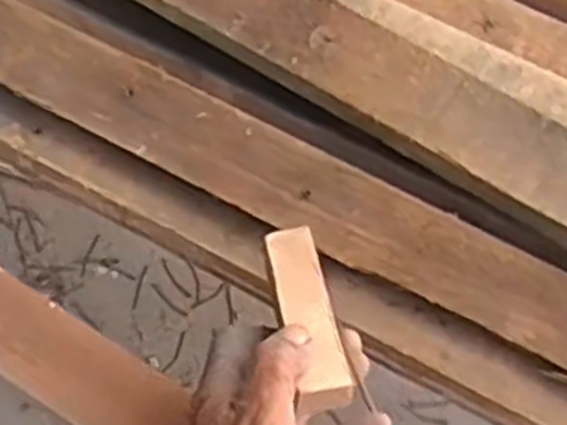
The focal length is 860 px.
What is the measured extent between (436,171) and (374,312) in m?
0.10

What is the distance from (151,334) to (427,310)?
2.712 ft

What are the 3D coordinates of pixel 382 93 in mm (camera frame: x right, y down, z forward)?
(61, -76, 562)

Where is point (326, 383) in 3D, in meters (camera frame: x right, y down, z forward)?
(0.019, 0.084, 0.441)

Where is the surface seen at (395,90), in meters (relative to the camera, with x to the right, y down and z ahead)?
(0.069, -0.078, 0.563)

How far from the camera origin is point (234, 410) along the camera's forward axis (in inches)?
16.48

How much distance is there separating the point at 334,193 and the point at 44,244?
35.15 inches

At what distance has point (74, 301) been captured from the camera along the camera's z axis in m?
1.34

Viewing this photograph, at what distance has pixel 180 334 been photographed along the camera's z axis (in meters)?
1.38

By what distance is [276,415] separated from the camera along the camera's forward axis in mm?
406

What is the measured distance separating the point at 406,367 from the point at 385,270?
0.230ft

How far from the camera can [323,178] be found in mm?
578

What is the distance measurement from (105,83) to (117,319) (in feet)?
2.73

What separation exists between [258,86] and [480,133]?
5.94 inches

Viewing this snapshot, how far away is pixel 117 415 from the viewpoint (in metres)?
0.54

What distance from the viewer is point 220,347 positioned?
474 mm

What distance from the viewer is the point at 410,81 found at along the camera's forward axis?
56.5 centimetres

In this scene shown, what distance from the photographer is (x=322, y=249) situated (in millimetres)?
588
